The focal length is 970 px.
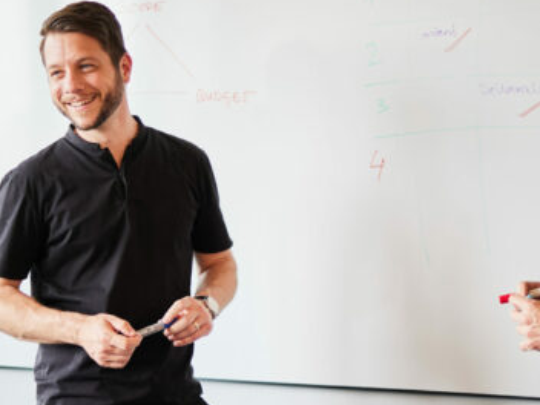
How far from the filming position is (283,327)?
96.6 inches

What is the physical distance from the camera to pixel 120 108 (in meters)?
2.06

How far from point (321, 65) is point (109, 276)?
2.72 feet

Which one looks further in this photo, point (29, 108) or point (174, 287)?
point (29, 108)

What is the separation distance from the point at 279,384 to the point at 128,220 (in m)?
0.72

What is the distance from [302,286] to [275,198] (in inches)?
9.2

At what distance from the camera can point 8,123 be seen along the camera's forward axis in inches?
105

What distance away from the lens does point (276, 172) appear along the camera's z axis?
2.46 meters

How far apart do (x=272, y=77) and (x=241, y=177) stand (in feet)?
0.86

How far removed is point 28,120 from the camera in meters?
2.64

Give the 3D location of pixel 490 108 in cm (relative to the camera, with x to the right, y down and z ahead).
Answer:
(53, -22, 232)

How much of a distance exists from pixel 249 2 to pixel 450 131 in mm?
608

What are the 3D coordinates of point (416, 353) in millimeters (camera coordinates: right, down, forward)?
(363, 374, 2366)

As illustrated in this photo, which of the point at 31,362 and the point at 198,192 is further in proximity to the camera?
the point at 31,362

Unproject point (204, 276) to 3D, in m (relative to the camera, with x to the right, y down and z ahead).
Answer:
(-0.15, 0.17, 2.22)

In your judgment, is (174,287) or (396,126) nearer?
(174,287)

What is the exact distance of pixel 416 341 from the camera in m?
2.37

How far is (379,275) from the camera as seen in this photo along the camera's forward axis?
2.39 meters

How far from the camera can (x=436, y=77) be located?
2.35m

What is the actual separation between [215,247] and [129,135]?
12.8 inches

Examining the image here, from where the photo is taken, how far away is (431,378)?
2.36m
